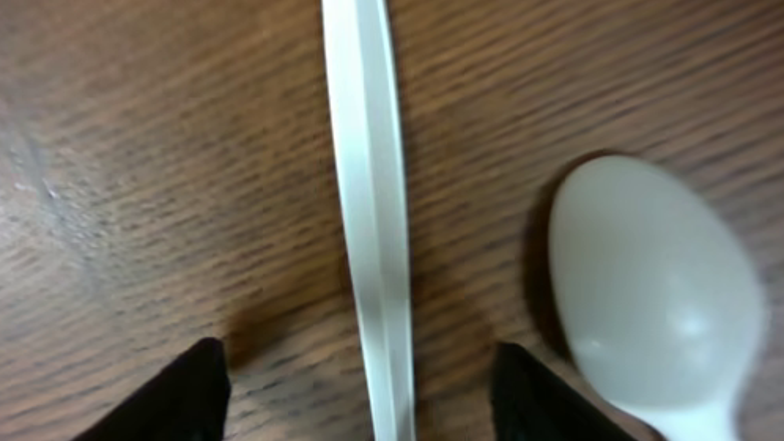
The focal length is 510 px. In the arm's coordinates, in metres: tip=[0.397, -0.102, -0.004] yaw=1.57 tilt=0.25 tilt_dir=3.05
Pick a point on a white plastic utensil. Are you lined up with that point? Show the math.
White plastic utensil: at (658, 290)
Where the gripper would land: (357, 351)
Error right in the picture ≈ 0.054 m
Error up in the picture ≈ 0.015 m
Picture right, in the arm's axes = (cos(yaw), sin(yaw)) = (cos(1.57), sin(1.57)) = (0.001, 1.000)
Picture up, in the arm's axes = (-sin(yaw), cos(yaw)) = (-1.000, 0.001)
Move = error right × picture right + error up × picture up = 0.054 × (0.001, 1.000) + 0.015 × (-1.000, 0.001) = (-0.015, 0.054) m
New position = tip + move = (0.397, -0.102) + (-0.015, 0.054) = (0.382, -0.048) m
Length of the move = √((-0.015)² + 0.054²) = 0.056 m
Lined up (within 0.02 m)? 0.056 ≥ 0.02, so no
